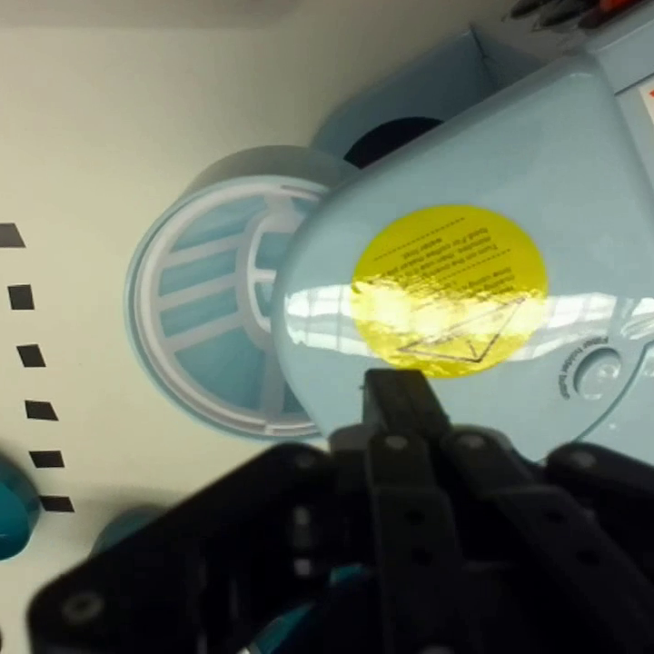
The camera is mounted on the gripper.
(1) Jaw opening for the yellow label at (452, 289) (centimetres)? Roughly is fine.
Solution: 6 centimetres
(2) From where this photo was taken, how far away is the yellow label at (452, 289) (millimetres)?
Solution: It's 223 millimetres away.
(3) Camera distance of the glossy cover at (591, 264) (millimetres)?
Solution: 214 millimetres, roughly.
